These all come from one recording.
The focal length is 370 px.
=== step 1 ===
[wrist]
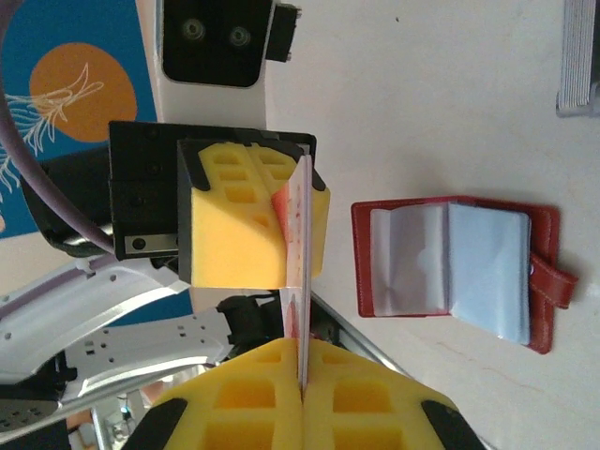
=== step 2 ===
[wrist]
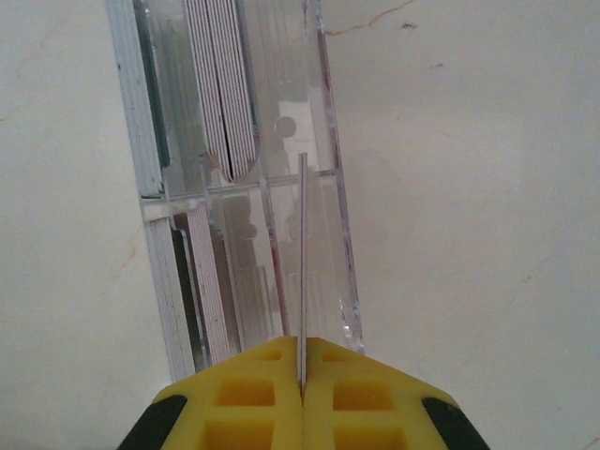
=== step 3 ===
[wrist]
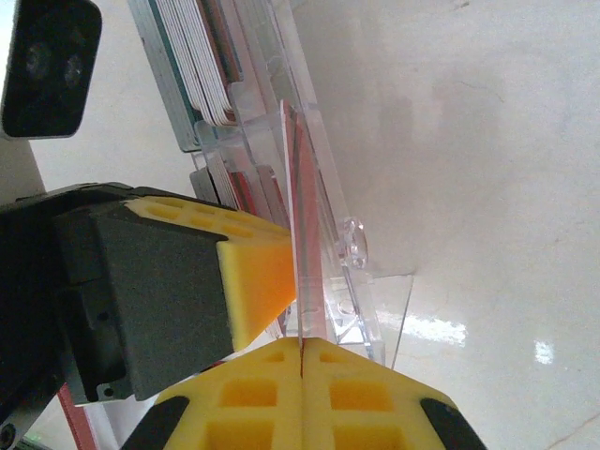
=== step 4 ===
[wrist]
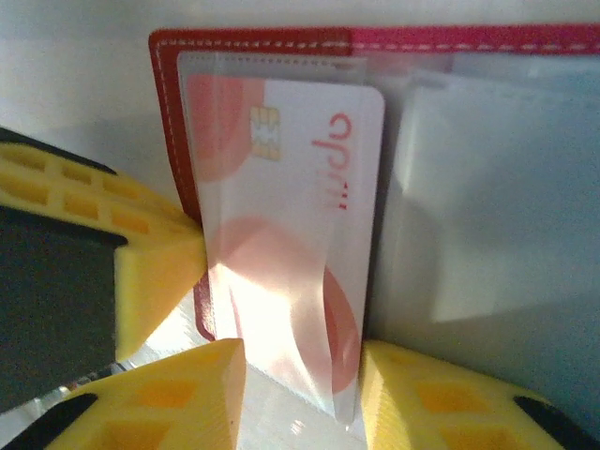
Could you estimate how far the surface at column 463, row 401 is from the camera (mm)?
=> 69 mm
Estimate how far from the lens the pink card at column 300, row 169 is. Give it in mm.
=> 84 mm
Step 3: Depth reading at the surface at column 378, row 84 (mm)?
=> 185 mm
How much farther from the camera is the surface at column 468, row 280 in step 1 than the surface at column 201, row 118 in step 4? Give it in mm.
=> 182 mm
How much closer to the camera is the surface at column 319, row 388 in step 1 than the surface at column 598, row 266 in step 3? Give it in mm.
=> 106 mm
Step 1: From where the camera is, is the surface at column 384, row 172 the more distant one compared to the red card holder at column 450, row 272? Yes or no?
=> yes
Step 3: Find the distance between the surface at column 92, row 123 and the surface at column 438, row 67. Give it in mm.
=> 235 mm
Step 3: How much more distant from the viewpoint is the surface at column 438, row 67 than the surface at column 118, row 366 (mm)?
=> 55 mm
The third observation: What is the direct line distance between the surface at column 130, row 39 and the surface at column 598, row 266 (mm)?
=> 291 mm
